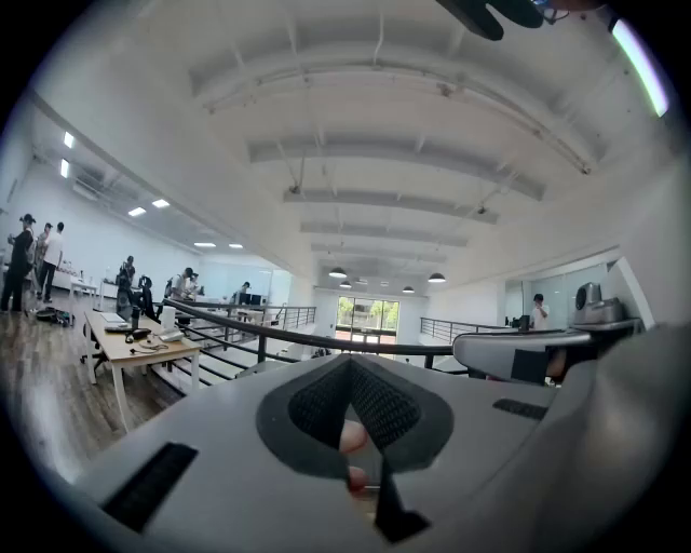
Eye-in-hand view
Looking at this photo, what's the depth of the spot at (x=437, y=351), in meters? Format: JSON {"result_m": 1.105}
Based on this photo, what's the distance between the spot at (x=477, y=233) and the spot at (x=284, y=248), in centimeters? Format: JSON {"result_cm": 586.7}
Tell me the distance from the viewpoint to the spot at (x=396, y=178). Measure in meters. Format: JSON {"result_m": 2.898}
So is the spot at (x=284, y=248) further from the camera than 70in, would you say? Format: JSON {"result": true}
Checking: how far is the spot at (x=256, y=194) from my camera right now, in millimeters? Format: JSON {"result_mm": 2732}
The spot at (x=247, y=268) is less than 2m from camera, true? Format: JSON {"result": false}
